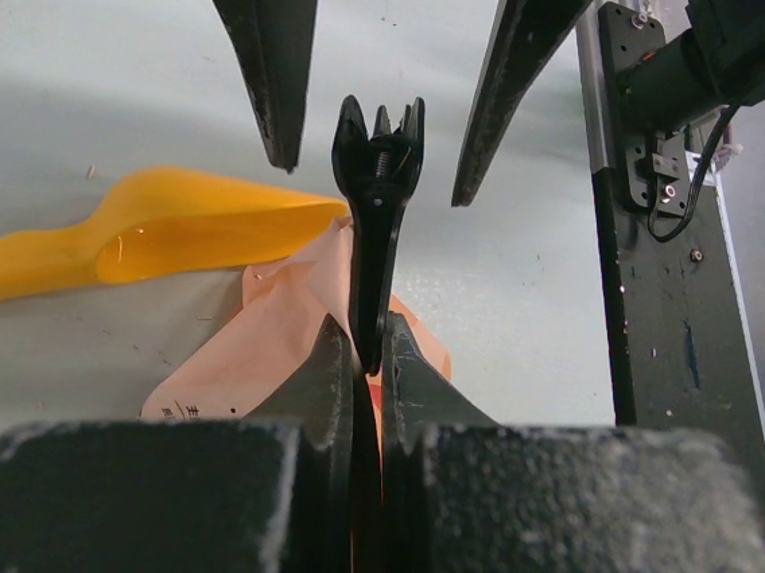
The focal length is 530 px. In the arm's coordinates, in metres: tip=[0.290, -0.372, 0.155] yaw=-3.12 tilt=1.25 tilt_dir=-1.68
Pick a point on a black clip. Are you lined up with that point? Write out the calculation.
Black clip: at (377, 182)
Where the gripper would land if lowered straight down: (368, 317)
Error right in the image ≈ -0.004 m
Error up in the image ≈ 0.031 m
Image right, in the arm's axes = (cos(yaw), sin(yaw)) = (cos(-3.12), sin(-3.12)) = (-1.000, -0.022)
Image up, in the arm's axes = (-sin(yaw), cos(yaw)) = (0.022, -1.000)
Move = error right × image right + error up × image up = -0.004 × (-1.000, -0.022) + 0.031 × (0.022, -1.000) = (0.005, -0.031) m
Target = tip + move = (0.290, -0.372) + (0.005, -0.031) = (0.295, -0.403) m
Distance to move = √(0.005² + (-0.031)²) = 0.031 m
Lined up (within 0.02 m)? 0.031 ≥ 0.02, so no
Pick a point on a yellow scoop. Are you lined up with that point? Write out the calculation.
Yellow scoop: at (182, 230)
Where the gripper would land if lowered straight down: (368, 317)
Error right in the image ≈ -0.054 m
Error up in the image ≈ 0.059 m
Image right, in the arm's axes = (cos(yaw), sin(yaw)) = (cos(-3.12), sin(-3.12)) = (-1.000, -0.022)
Image up, in the arm's axes = (-sin(yaw), cos(yaw)) = (0.022, -1.000)
Move = error right × image right + error up × image up = -0.054 × (-1.000, -0.022) + 0.059 × (0.022, -1.000) = (0.055, -0.058) m
Target = tip + move = (0.290, -0.372) + (0.055, -0.058) = (0.345, -0.430) m
Distance to move = √(0.055² + (-0.058)²) = 0.080 m
Lined up (within 0.02 m)? 0.080 ≥ 0.02, so no
